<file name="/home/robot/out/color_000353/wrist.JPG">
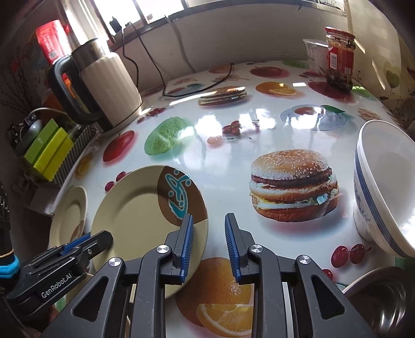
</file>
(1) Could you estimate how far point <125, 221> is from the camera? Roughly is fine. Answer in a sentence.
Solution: The z-distance from the camera to point <125, 221> is 156 millimetres.
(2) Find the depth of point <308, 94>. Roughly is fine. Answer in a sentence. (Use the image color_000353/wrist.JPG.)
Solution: The z-distance from the camera to point <308, 94> is 214 millimetres.
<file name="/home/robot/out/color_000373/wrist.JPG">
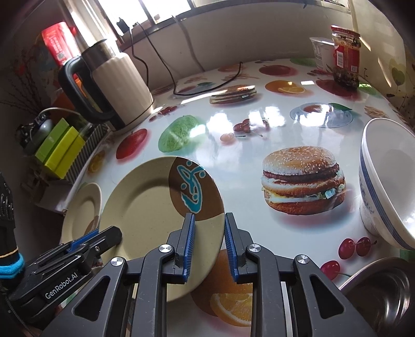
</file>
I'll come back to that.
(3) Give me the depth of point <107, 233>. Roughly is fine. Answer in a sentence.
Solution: The depth of point <107, 233> is 129 millimetres.
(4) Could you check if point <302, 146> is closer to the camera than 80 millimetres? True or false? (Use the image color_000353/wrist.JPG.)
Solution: false
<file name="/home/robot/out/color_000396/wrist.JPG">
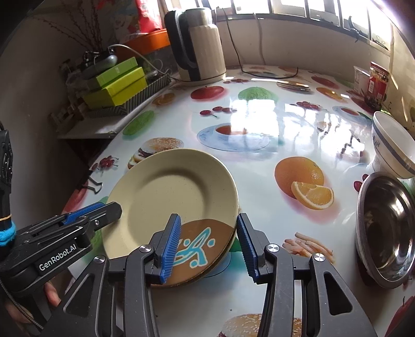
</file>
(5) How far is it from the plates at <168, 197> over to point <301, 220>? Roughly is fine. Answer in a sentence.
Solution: The direct distance between the plates at <168, 197> and point <301, 220> works out to 138 millimetres.
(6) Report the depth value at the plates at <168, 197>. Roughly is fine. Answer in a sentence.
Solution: By my estimate, the plates at <168, 197> are 157 millimetres from the camera.
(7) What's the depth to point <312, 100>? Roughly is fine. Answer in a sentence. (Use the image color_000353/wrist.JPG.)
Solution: The camera sees point <312, 100> at a depth of 202 millimetres.
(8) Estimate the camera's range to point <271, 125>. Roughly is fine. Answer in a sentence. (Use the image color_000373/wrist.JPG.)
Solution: Along the camera's viewing axis, point <271, 125> is 196 millimetres out.
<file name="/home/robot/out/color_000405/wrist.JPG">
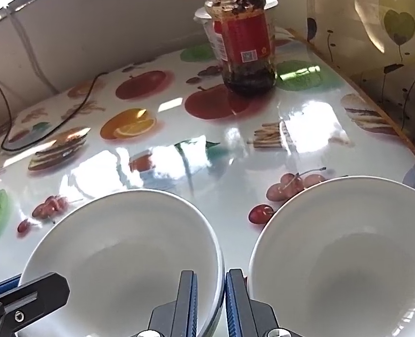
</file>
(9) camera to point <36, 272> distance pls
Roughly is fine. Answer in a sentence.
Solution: Looking through the camera, point <36, 272> is about 141 millimetres away.
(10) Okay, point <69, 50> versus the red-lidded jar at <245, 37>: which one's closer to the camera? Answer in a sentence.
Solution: Checking point <69, 50> against the red-lidded jar at <245, 37>, the one with less depth is the red-lidded jar at <245, 37>.
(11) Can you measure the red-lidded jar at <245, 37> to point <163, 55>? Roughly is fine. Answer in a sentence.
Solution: The distance separating the red-lidded jar at <245, 37> and point <163, 55> is roughly 262 millimetres.
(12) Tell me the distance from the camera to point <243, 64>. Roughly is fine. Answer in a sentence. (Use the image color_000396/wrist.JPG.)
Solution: Looking through the camera, point <243, 64> is about 509 millimetres away.
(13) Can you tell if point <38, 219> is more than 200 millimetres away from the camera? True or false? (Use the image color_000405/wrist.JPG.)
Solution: true
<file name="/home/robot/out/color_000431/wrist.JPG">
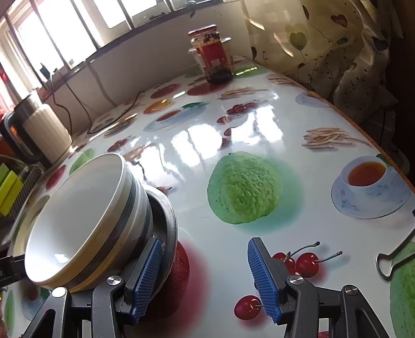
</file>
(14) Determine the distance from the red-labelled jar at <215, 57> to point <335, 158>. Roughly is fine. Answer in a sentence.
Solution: Measured in 3D, the distance from the red-labelled jar at <215, 57> to point <335, 158> is 323 millimetres.
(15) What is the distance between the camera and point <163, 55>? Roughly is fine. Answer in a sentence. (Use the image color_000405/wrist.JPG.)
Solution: The depth at point <163, 55> is 515 millimetres.
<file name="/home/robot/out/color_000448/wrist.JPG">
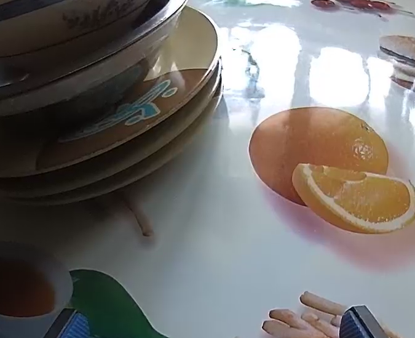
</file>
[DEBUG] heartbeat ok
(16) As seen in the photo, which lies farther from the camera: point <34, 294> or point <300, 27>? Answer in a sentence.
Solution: Between point <34, 294> and point <300, 27>, the object deeper in the scene is point <300, 27>.
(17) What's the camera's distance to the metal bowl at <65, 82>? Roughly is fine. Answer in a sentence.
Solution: The image puts the metal bowl at <65, 82> at a depth of 122 millimetres.
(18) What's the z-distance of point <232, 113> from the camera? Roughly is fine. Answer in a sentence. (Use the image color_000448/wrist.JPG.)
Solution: Relative to the camera, point <232, 113> sits at a depth of 188 millimetres.
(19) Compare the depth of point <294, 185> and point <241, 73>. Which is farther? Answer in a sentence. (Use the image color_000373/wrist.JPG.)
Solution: When point <294, 185> and point <241, 73> are compared by camera distance, the farther is point <241, 73>.
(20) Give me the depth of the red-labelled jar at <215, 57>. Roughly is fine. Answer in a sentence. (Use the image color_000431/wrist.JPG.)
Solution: Seen from the camera, the red-labelled jar at <215, 57> lies at a depth of 370 millimetres.
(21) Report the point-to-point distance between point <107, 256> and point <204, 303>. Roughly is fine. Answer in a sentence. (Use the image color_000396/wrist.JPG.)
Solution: Point <107, 256> and point <204, 303> are 103 millimetres apart.
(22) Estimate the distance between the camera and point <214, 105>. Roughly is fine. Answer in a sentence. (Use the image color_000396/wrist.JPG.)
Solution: The range from the camera to point <214, 105> is 300 millimetres.
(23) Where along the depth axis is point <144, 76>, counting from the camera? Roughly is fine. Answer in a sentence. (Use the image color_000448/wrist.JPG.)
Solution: In camera coordinates, point <144, 76> has a depth of 165 millimetres.
